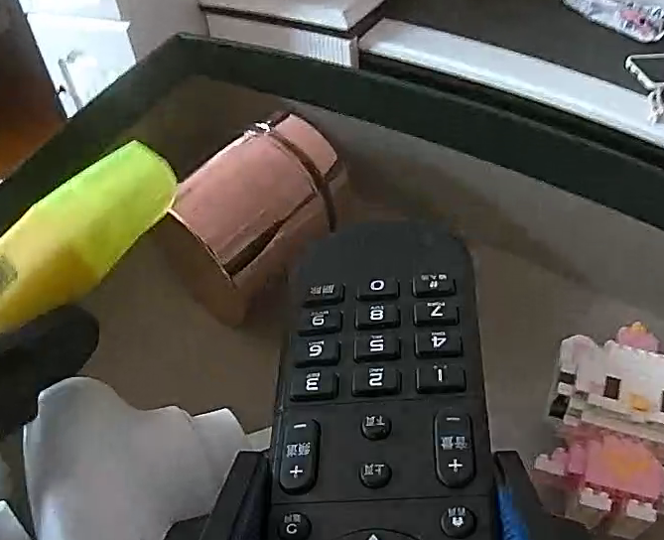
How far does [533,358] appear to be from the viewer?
0.553 ft

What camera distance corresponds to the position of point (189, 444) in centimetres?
12.7

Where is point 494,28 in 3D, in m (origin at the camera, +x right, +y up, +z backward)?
(0.243, 0.375, -0.867)

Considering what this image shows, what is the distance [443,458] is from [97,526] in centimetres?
6.8

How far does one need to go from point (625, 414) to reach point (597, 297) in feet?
0.18

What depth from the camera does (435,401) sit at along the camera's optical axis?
0.374 feet

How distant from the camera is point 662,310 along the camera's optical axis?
169 mm

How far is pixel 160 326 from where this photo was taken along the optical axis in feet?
0.62

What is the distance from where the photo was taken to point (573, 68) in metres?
0.79

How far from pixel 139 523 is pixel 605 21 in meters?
1.00

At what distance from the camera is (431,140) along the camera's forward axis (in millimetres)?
180

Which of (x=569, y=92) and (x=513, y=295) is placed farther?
(x=569, y=92)

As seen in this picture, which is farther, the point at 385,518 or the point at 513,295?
the point at 513,295

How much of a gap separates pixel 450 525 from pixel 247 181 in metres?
0.11

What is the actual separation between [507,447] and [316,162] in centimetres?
9.8

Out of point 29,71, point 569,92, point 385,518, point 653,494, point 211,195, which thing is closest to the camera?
point 385,518

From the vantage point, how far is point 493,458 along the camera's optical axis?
0.11 m

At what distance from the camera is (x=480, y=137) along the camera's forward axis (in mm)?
171

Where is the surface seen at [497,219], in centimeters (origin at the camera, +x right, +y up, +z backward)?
(5.0, 1.6, -18.2)

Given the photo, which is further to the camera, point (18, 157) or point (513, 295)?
point (18, 157)

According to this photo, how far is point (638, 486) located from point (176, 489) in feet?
0.34

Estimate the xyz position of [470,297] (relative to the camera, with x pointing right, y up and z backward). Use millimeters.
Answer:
(30, -6, -131)

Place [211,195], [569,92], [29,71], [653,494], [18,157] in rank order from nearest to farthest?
[653,494]
[211,195]
[569,92]
[18,157]
[29,71]
